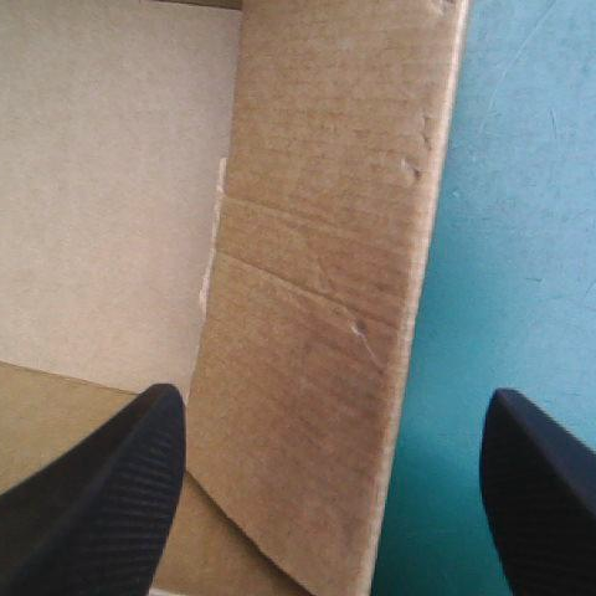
**Question:** how far forward must the claw go to be level with the box at (86, 114)
(Unit: mm) No need to be exact.
**Answer:** 179 millimeters

**Question:** Before grasping the box at (86, 114), does the gripper need to go left? Reply YES or NO.
**Answer:** YES

**Question:** In image space from the wrist cam, does the gripper go up or down toward the box at (86, 114)?
**Answer:** Up

